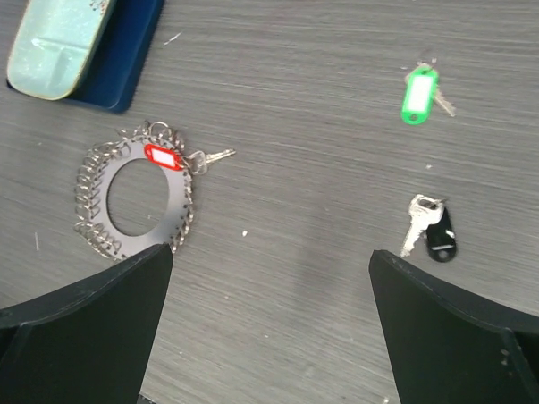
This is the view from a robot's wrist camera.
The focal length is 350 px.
Query: For an arm entering from the left edge of the camera's view, which of the red-tagged key near (163, 156) or the black key near (441, 239) is first in line?
(a) the red-tagged key (b) the black key
Result: (a)
Query: Does the left side of the frame lie nearer to the silver key near (425, 210) than the right side does?
(a) no (b) yes
Result: (a)
Query: If the photo were rotated a quarter turn counterclockwise, would the silver key near (425, 210) end up nearer the top or bottom?
(a) top (b) bottom
Result: (a)
Query: If the gripper were directly over the red-tagged key near (163, 156) but should be over the black key near (441, 239), which way should it shift to correct the error, left or right?
(a) right (b) left
Result: (a)
